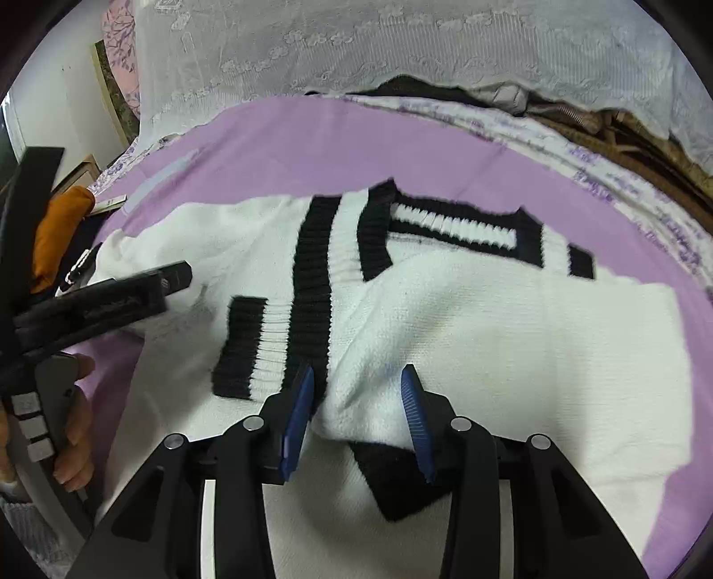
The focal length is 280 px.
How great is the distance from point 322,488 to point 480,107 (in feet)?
1.955

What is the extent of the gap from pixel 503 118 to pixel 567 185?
186mm

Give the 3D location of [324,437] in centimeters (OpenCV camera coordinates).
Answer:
(-1.5, 6.0, 11.1)

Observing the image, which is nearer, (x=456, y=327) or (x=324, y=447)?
(x=324, y=447)

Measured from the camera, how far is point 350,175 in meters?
0.252

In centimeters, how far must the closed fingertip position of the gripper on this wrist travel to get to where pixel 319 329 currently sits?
3.7

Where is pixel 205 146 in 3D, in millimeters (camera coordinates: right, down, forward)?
(-272, -276, 373)

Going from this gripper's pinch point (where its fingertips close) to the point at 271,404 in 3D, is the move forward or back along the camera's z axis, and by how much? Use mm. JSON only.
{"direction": "back", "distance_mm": 42}

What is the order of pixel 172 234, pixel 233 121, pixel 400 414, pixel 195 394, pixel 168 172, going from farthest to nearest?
pixel 233 121 > pixel 168 172 > pixel 172 234 > pixel 195 394 > pixel 400 414

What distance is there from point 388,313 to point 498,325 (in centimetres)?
6.0

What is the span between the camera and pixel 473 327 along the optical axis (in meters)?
0.133

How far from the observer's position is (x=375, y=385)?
0.375ft

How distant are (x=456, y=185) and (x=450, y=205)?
0.127 ft

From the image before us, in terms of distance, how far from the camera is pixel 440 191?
22.7cm

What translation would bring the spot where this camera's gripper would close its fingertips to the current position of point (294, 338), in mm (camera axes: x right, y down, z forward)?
(-36, -17, 17)

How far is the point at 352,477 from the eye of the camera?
101 mm

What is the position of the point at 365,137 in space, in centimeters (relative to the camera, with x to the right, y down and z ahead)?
(0.8, -20.9, 30.4)

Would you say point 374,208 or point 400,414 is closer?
point 400,414

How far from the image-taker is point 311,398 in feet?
0.349

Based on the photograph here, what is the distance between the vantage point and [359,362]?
11.7 centimetres

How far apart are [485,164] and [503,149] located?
48 mm

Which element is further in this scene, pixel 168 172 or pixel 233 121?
pixel 233 121

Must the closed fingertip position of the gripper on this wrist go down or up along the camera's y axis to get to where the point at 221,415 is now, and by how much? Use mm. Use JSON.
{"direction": "down", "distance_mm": 22}

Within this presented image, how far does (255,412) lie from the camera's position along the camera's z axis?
123mm

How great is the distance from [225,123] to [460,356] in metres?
0.604

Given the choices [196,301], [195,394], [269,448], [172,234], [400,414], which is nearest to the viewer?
[269,448]

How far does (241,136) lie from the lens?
0.355 metres
